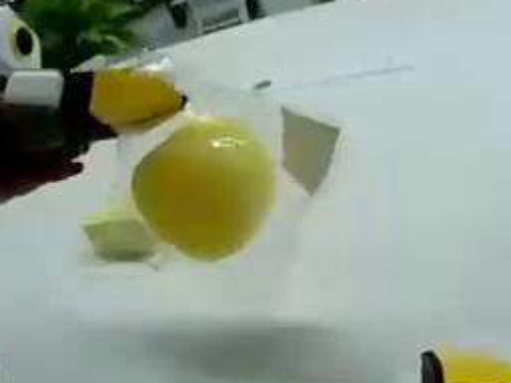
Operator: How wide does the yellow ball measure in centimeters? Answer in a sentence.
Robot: The physical width of the yellow ball comes out to 7.8 centimeters.
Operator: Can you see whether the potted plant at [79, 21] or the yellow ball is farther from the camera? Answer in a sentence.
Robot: Looking at the potted plant at [79, 21] and the yellow ball, the one further back is the potted plant.
